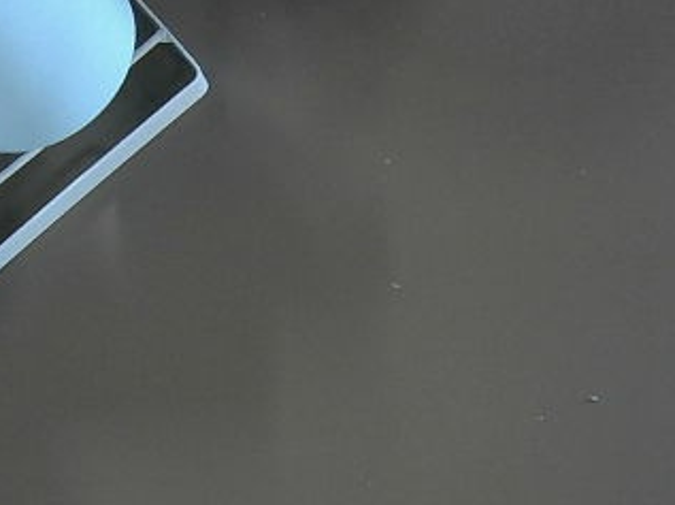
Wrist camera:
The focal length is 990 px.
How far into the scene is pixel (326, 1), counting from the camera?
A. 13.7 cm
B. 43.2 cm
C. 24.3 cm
B. 43.2 cm
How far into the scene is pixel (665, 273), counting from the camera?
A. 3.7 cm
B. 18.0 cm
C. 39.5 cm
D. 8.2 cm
C. 39.5 cm
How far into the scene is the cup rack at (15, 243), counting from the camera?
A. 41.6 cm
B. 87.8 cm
A. 41.6 cm
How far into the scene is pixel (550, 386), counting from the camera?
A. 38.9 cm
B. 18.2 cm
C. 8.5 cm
A. 38.9 cm
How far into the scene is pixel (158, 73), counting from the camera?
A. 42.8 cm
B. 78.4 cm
A. 42.8 cm
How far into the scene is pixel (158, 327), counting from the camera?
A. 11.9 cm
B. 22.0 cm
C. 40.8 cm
C. 40.8 cm
